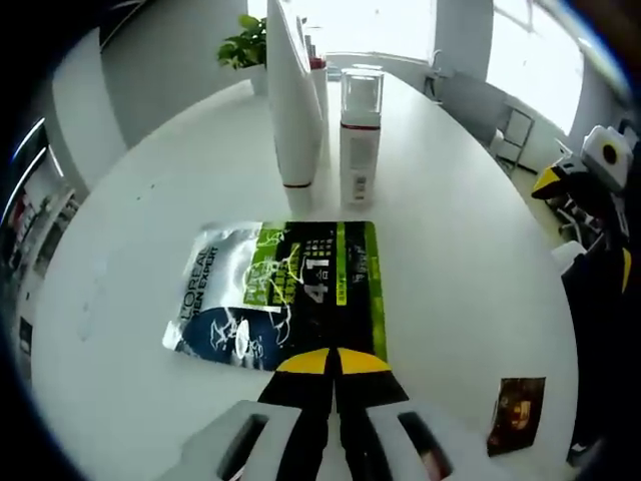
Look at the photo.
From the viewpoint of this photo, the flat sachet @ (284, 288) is 14 centimeters away.
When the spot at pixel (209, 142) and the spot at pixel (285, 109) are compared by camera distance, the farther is the spot at pixel (209, 142).
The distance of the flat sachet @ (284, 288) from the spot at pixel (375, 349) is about 7 centimeters.
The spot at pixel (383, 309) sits 13 centimeters from the camera.
